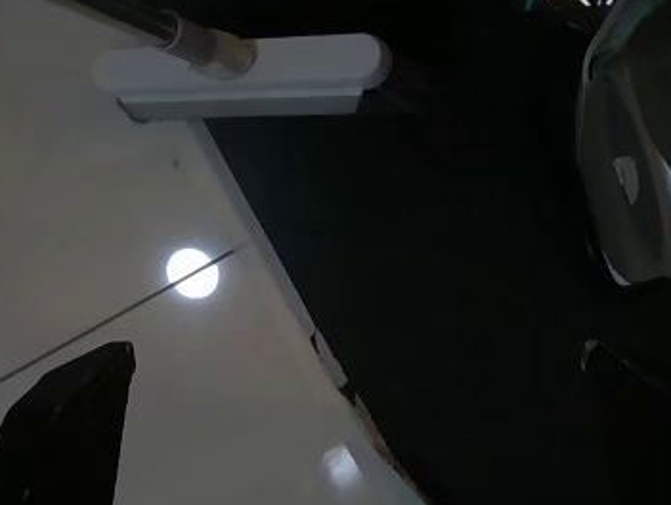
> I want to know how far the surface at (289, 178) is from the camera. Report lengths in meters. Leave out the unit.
0.637
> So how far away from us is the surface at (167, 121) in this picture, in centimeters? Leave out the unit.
64.5
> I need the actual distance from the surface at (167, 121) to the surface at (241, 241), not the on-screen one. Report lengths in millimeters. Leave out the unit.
116
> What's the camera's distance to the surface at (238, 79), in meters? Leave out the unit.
0.540
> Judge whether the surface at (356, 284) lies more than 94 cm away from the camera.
No.
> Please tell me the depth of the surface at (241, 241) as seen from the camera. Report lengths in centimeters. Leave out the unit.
65.0
